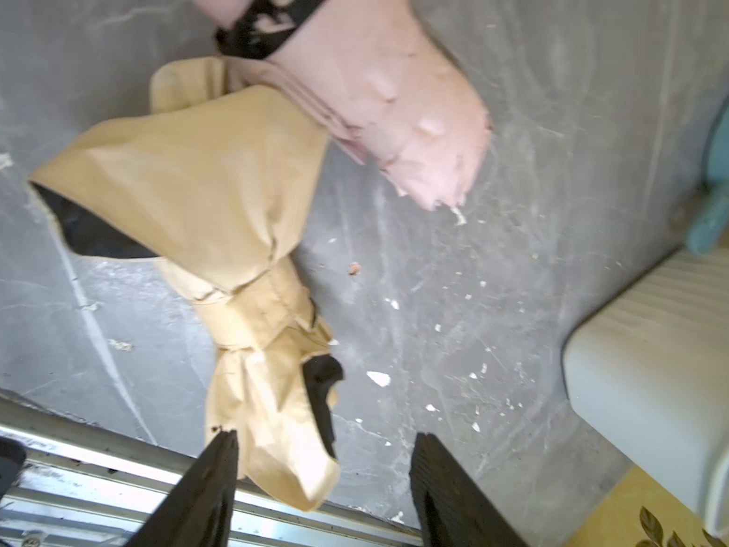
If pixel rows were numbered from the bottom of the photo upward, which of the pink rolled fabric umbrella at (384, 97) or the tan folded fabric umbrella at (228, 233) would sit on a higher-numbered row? the pink rolled fabric umbrella
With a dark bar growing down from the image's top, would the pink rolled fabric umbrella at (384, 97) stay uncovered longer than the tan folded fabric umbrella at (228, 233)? no
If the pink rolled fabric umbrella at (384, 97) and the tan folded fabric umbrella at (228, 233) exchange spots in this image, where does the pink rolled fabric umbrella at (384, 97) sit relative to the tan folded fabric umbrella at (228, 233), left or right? left
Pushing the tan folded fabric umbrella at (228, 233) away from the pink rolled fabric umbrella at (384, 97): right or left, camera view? left
